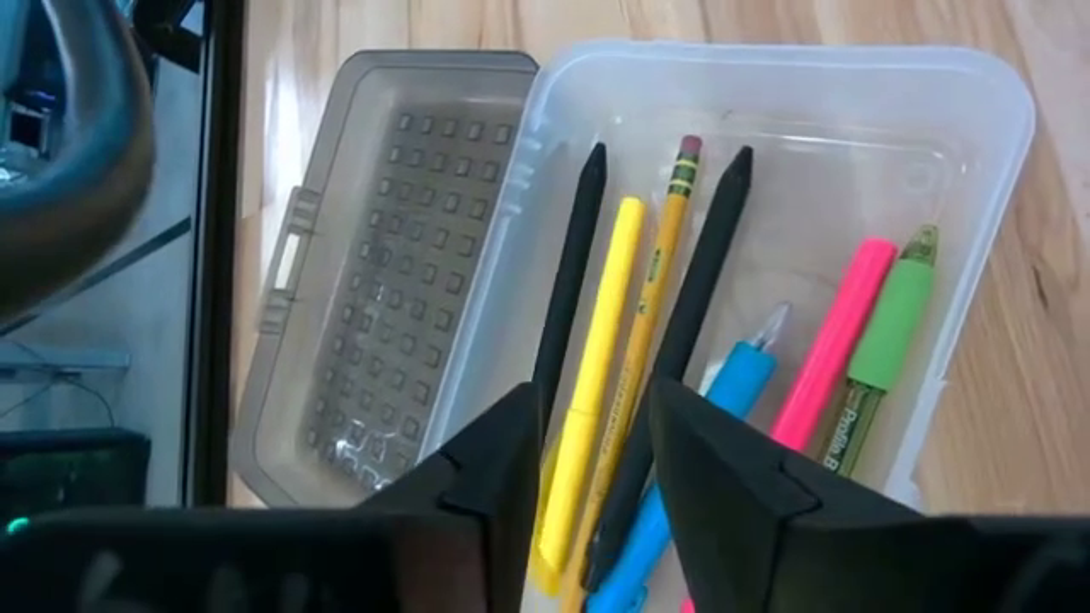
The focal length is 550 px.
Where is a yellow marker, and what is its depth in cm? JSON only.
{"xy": [585, 409], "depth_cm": 18.4}
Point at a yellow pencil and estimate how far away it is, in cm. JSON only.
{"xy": [619, 419], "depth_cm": 17.8}
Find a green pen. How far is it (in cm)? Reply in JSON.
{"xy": [876, 365], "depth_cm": 14.2}
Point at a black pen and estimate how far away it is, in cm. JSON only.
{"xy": [733, 189], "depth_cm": 17.0}
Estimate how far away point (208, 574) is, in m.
0.04
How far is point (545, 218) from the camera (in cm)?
19.9
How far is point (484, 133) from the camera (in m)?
0.24
